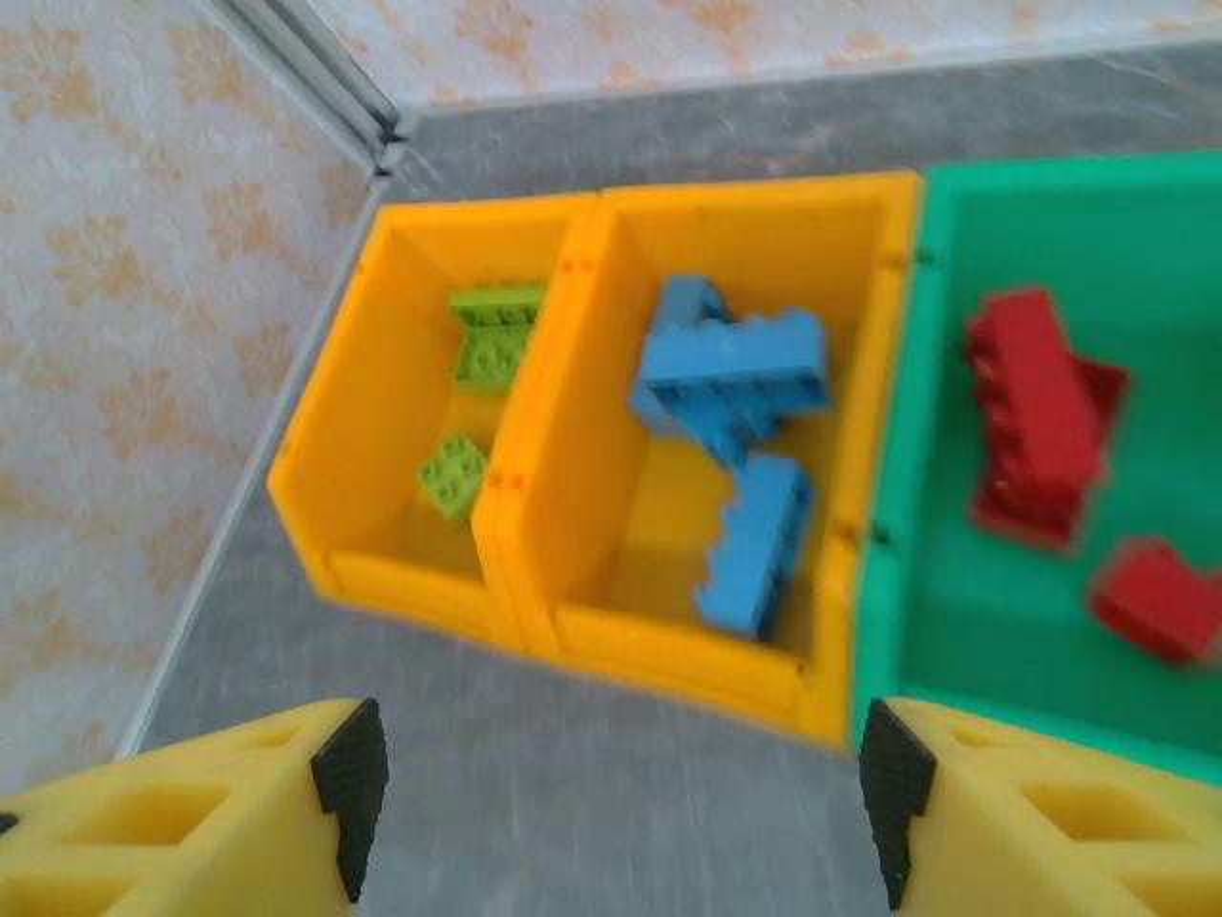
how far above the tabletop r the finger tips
19.5cm
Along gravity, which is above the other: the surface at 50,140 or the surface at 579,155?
the surface at 50,140
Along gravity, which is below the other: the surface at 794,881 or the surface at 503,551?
the surface at 794,881
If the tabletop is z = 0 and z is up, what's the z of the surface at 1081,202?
7.2cm
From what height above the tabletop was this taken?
28.6cm
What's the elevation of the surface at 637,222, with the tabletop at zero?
7.3cm
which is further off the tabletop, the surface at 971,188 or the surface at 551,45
the surface at 971,188
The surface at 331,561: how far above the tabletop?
4.4cm
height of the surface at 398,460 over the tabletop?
2.2cm
